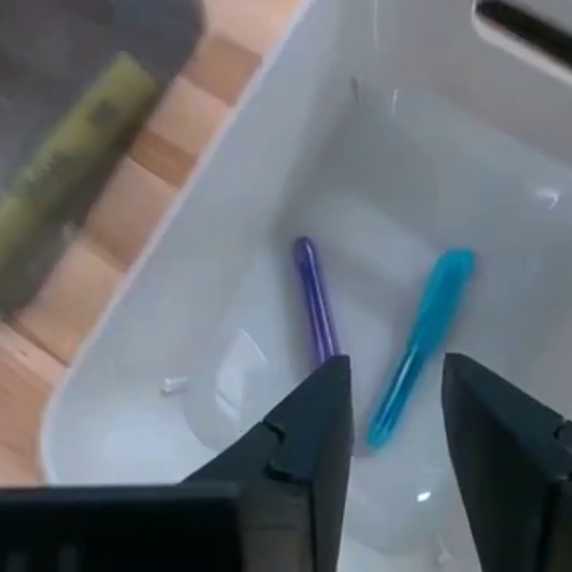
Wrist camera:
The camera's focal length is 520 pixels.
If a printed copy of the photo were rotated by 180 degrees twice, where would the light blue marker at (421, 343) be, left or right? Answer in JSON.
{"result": "right"}
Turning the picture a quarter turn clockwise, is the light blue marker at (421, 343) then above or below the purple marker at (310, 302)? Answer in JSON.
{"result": "below"}
